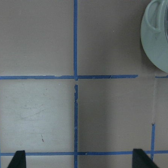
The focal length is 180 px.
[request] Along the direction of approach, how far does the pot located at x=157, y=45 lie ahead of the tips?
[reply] 0.292 m
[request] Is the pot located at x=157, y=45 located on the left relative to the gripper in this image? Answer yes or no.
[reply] No
